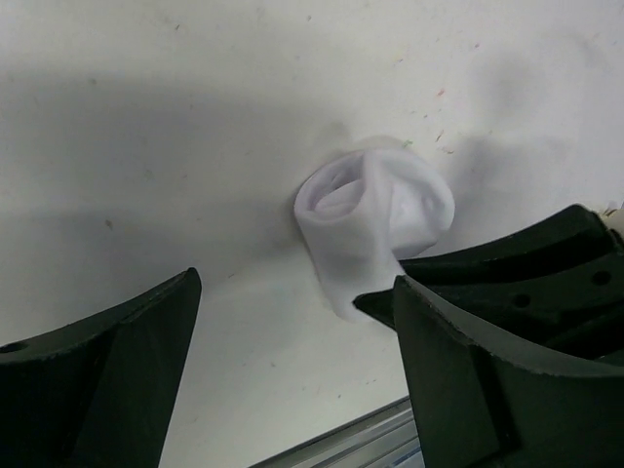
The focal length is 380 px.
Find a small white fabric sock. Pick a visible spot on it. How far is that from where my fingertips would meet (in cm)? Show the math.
Where the fingertips would meet: pixel (295, 281), depth ≈ 14.9 cm
Small white fabric sock: pixel (373, 207), depth ≈ 18.2 cm
Ahead = object depth − fingertip depth = 18.2 − 14.9 = 3.3 cm
Right of the fingertips ≈ 3.6 cm
Down from the fingertips ≈ -3.2 cm
Straight-line distance = √(ahead² + right² + down²) = √(3.3² + 3.6² + (-3.2)²) = 5.8 cm
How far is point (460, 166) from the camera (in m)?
0.274
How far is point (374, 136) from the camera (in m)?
0.213
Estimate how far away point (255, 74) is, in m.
0.161
